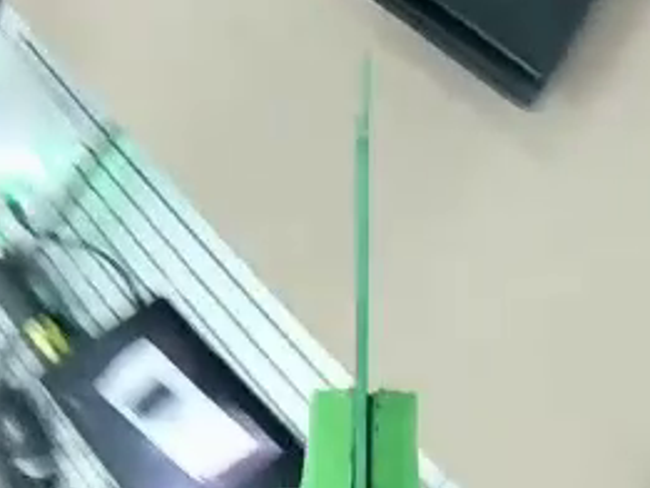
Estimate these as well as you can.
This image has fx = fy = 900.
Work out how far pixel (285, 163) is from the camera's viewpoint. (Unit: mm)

575 mm

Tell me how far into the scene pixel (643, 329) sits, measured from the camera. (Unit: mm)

441 mm

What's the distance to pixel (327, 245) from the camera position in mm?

562 mm

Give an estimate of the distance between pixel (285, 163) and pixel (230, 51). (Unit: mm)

90 mm

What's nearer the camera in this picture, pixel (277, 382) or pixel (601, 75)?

Pixel (601, 75)

